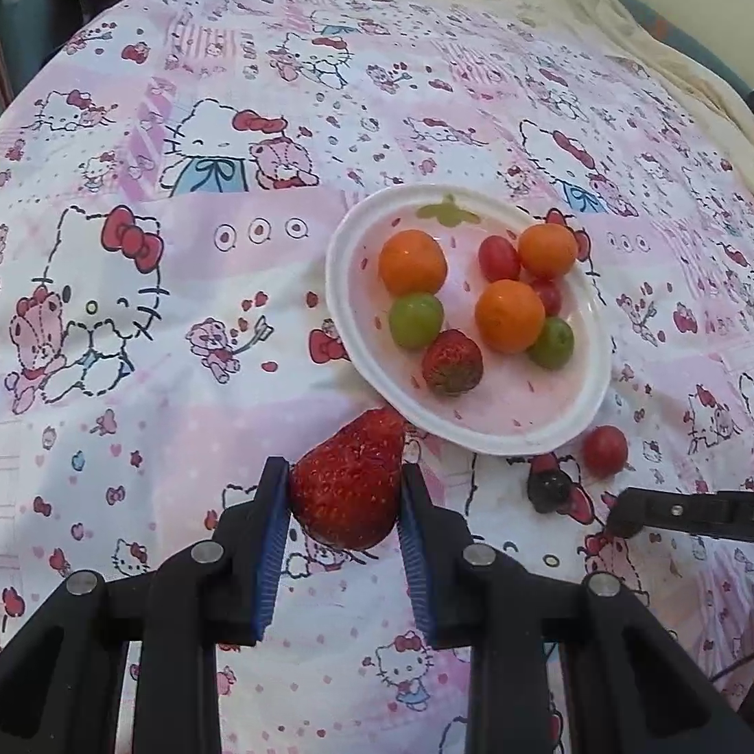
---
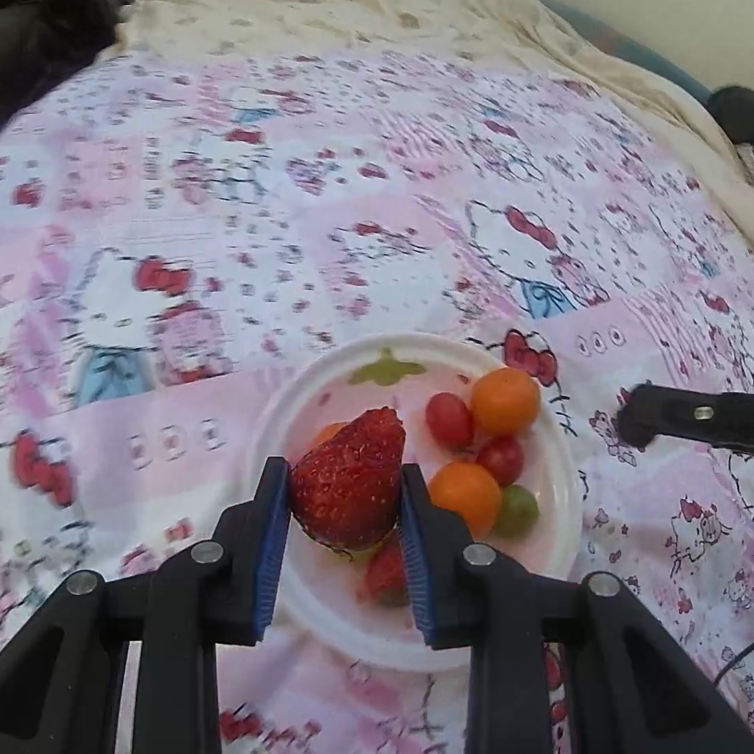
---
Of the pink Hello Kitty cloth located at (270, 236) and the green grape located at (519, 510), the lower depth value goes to the green grape.
